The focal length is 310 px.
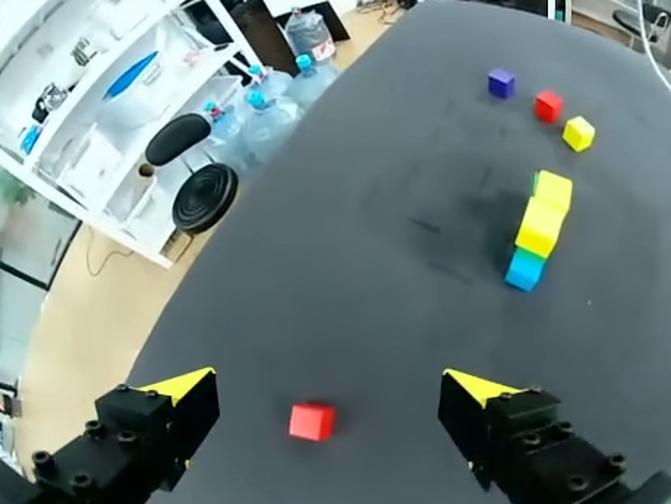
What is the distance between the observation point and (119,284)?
167.4 centimetres

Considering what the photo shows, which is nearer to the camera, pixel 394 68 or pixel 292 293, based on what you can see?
pixel 292 293

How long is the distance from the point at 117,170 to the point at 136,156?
111 millimetres

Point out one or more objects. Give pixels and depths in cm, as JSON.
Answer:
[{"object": "red cube", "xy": [312, 421], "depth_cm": 24.4}]

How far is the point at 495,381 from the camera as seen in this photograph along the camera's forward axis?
23.3cm

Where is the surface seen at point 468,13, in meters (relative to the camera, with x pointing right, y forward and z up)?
(0.302, 0.494, 0.540)

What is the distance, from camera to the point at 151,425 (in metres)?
0.059

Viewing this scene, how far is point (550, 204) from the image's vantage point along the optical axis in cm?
19.5

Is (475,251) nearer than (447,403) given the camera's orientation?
No

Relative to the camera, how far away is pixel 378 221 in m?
0.342

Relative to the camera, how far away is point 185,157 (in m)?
1.158

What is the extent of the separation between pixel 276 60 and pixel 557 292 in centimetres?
196.3

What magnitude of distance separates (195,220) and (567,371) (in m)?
1.152

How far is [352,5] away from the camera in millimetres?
2199

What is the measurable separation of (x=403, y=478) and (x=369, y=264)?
0.220m

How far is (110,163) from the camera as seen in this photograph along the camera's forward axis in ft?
3.495

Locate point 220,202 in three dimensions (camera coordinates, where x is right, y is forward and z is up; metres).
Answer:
(-0.419, 1.065, 0.182)

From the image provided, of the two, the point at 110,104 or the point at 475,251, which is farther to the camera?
the point at 110,104
